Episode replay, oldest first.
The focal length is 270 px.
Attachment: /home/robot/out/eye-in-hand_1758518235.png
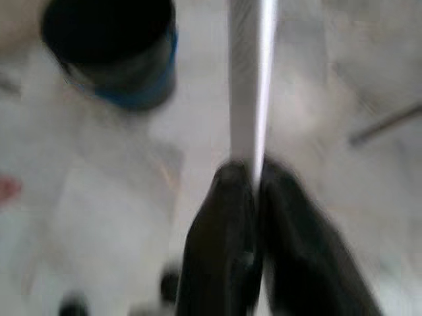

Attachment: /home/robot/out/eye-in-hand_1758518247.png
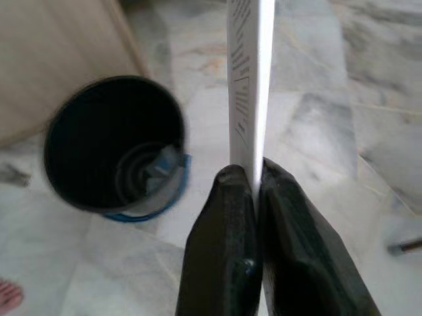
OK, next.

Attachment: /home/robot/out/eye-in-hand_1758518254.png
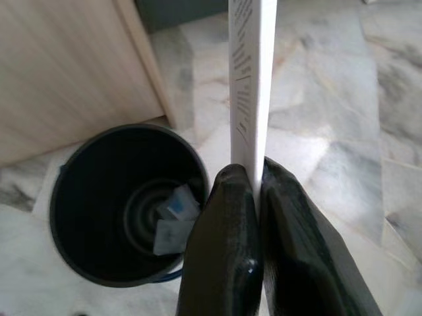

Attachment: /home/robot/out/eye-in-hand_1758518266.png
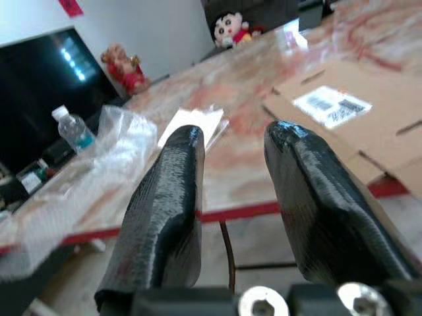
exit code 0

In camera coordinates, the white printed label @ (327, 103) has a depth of 11.6 inches.
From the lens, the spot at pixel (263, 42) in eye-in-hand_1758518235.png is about 2.8 inches away.
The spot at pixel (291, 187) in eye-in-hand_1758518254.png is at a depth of 2.7 inches.
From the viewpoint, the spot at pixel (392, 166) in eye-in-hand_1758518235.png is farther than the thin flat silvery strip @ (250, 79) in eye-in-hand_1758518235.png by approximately 29.6 inches.
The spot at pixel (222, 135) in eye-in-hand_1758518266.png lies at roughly 14.5 inches from the camera.
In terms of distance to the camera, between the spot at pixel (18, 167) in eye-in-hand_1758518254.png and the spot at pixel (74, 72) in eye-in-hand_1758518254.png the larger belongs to the spot at pixel (18, 167) in eye-in-hand_1758518254.png.
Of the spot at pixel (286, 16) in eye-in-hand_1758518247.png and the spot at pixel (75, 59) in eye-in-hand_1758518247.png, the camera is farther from the spot at pixel (286, 16) in eye-in-hand_1758518247.png.
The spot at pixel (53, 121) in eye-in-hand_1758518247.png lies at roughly 20.9 inches from the camera.
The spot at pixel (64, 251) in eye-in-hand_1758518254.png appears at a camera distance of 17.8 inches.
